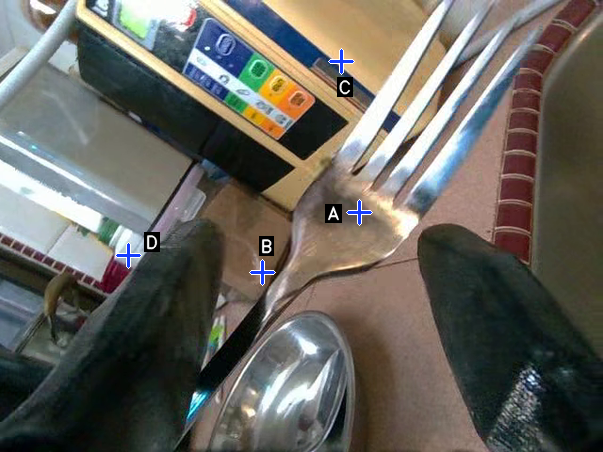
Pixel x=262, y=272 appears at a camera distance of 42.1 centimeters.
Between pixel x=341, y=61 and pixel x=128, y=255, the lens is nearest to pixel x=341, y=61.
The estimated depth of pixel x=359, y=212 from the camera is 10.6 centimeters.
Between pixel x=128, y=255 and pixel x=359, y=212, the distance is 48.1 centimeters.
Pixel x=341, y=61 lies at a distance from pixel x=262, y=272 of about 24.0 centimeters.
